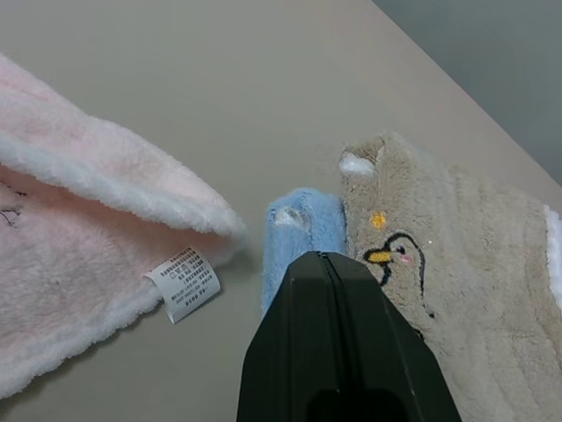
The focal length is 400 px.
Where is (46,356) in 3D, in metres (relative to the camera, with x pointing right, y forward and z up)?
(-0.069, 0.115, -0.043)

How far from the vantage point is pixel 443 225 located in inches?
5.78

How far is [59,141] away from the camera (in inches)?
5.16

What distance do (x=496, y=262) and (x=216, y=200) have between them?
11.4 centimetres

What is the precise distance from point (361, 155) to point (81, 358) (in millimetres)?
119

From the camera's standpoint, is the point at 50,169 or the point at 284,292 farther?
the point at 50,169

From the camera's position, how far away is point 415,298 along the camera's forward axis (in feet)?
0.376

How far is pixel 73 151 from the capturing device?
132mm

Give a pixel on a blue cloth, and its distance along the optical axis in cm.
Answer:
(297, 229), 14.5 cm

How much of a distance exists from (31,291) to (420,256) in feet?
0.390

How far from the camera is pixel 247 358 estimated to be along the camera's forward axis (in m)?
0.065

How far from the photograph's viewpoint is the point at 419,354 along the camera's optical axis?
0.211 feet

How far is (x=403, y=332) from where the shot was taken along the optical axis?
0.218 ft

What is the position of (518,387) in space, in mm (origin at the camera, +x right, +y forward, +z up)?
(79, 131, -59)

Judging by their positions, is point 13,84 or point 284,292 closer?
point 284,292

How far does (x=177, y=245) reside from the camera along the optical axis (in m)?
0.152

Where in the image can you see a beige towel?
(466, 274)

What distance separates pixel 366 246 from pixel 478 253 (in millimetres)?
67

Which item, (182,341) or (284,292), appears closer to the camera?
(284,292)
